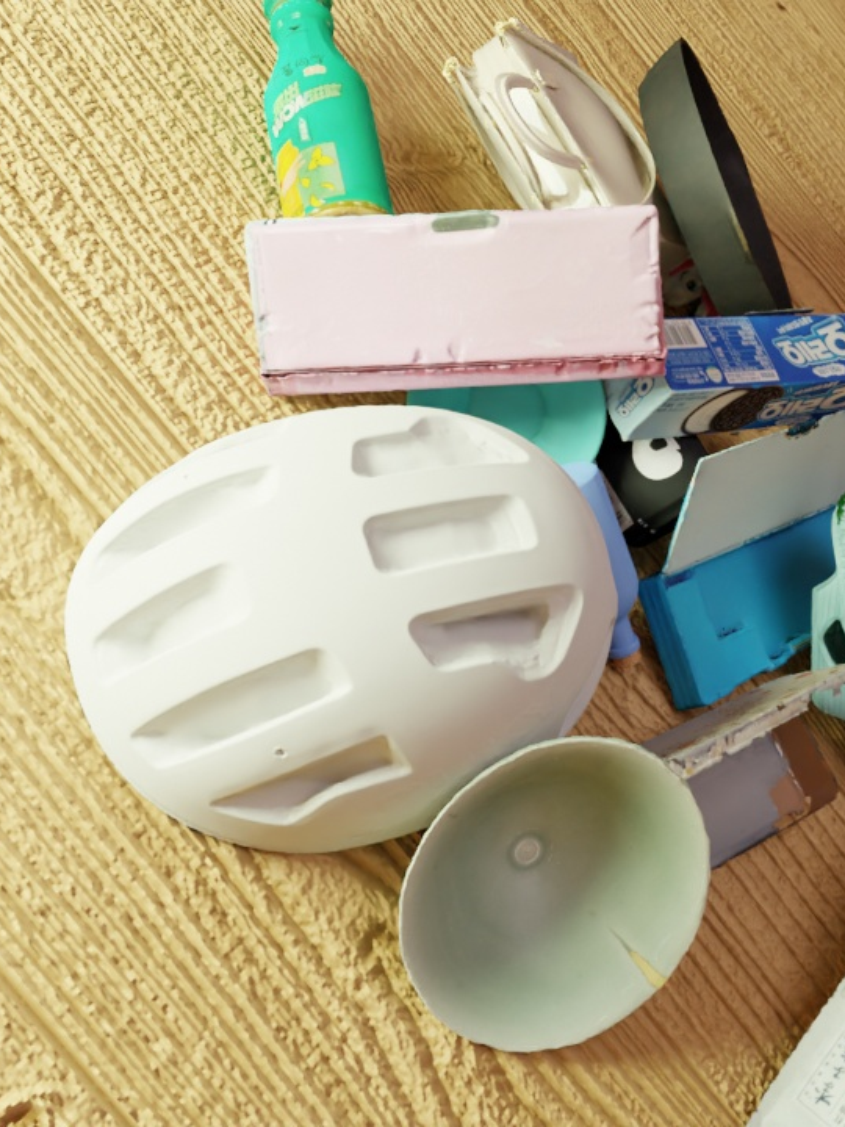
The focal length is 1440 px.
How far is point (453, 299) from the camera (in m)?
0.76
